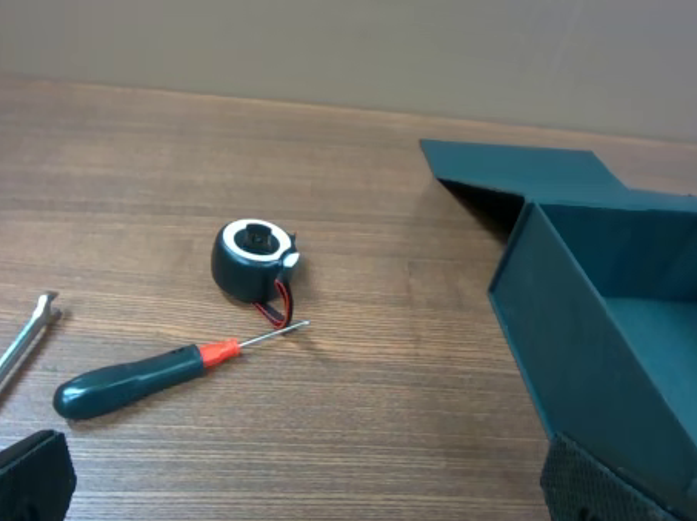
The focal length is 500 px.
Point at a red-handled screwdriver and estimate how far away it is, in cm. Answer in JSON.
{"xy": [106, 389], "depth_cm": 25.6}
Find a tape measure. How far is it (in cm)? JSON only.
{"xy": [254, 252], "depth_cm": 31.6}
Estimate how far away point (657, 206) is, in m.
0.324
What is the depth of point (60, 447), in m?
0.092
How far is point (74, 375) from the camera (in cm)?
27.8
